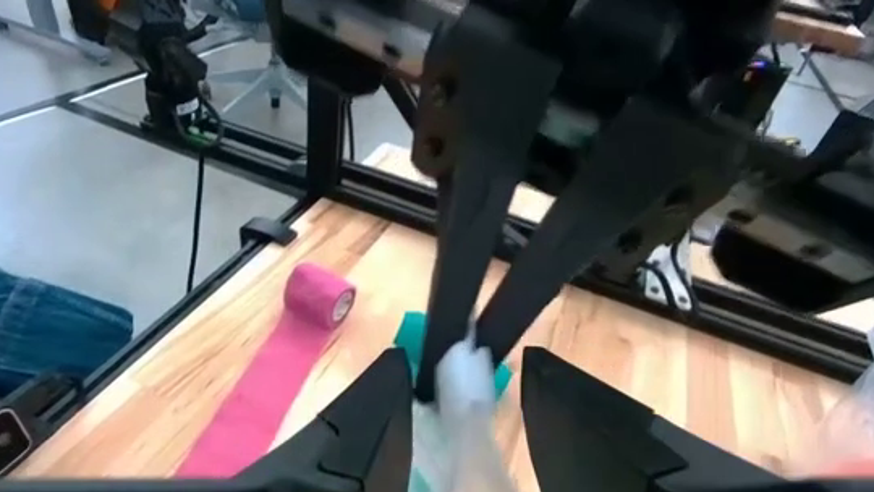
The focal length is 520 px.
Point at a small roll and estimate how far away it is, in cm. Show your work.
Pixel: (318, 292)
Edges: (288, 281), (349, 311)
Size in the image = sqrt((349 - 288)**2 + (311 - 281)**2) = 68 px
Physical size ~ 6.4 cm
Depth = focal length * physical size / size in the image = 520 * 6.4 / 68 = 48.9 cm
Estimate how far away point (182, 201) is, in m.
1.85
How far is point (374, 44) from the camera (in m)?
0.14
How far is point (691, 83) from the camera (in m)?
0.12
